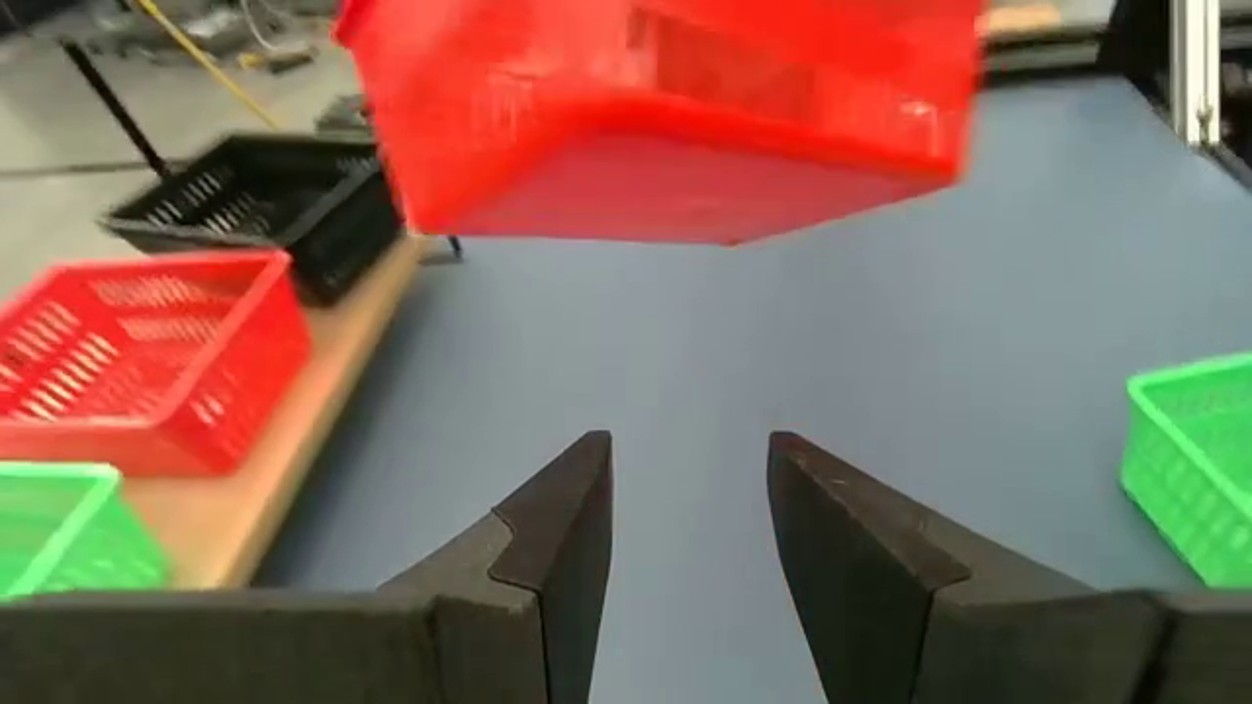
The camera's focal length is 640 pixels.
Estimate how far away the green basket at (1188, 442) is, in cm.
25.1
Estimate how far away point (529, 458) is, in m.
0.338
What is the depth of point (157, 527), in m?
0.281
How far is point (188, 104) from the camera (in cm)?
313.6
